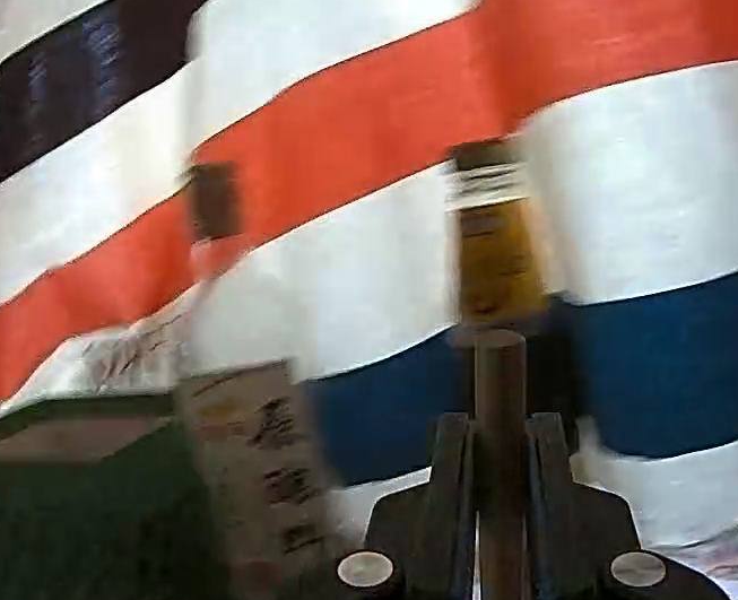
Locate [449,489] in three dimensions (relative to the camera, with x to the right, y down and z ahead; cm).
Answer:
(1.1, 2.9, 10.1)

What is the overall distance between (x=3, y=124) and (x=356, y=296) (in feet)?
0.788

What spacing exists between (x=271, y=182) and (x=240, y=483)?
147 mm

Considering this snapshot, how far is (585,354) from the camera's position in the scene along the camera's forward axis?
10.81 inches

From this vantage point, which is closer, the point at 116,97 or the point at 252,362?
the point at 252,362

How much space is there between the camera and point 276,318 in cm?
32.2

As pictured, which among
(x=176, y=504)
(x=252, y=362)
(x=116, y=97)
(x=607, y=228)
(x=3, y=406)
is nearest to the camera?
(x=607, y=228)

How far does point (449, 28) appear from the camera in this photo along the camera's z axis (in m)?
0.309

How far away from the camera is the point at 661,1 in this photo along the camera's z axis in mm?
217

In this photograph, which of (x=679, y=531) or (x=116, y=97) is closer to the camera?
(x=679, y=531)

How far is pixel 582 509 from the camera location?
96 mm

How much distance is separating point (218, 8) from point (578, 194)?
0.693 feet

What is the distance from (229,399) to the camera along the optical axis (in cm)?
32.0

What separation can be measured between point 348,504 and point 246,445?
8.0 centimetres

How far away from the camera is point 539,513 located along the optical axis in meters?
0.096

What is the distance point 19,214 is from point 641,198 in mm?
352

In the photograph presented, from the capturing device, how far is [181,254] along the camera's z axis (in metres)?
0.406

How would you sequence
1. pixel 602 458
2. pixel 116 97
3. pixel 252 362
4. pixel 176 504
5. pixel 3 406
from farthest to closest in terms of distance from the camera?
pixel 3 406 > pixel 116 97 > pixel 176 504 > pixel 252 362 > pixel 602 458

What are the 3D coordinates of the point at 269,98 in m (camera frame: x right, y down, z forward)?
(-0.051, -0.098, 0.332)

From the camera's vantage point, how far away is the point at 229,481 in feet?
1.072

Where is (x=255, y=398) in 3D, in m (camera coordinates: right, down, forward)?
(-0.053, 0.046, 0.319)
